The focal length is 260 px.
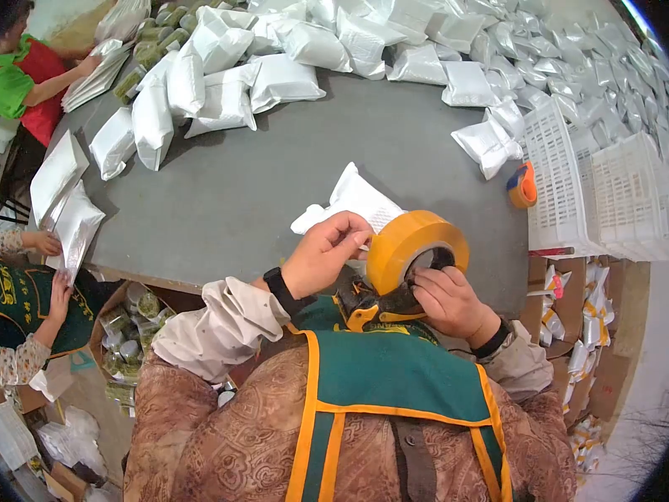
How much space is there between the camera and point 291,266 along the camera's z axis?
298mm

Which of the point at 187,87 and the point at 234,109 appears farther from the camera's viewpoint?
the point at 234,109

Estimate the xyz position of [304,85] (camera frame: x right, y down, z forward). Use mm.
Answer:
(-75, -425, 554)

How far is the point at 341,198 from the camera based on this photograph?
1.759 ft

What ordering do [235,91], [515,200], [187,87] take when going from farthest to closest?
1. [515,200]
2. [235,91]
3. [187,87]

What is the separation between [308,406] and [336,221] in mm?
206

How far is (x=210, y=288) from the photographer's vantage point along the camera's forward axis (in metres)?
0.297

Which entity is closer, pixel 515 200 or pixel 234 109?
pixel 234 109

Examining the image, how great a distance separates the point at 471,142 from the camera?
64.6 centimetres

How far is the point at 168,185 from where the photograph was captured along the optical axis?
0.573m

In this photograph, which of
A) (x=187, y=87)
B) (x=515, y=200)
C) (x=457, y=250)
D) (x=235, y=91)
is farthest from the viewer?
(x=515, y=200)

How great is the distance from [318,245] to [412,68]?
67.0 cm

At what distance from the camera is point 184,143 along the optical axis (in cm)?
57.8

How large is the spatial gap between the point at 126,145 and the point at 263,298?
653 mm

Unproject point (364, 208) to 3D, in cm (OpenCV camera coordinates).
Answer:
(6.3, -8.9, 53.5)

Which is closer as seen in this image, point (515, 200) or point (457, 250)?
point (457, 250)

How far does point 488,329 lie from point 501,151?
1.873 feet

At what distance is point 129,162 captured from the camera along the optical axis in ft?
1.796

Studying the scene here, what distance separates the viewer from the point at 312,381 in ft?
0.626

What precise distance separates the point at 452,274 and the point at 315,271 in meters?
0.181

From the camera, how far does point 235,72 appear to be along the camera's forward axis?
1.665ft

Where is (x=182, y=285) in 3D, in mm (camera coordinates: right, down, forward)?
(-388, 88, 571)

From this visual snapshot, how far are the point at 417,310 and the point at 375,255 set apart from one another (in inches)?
3.99
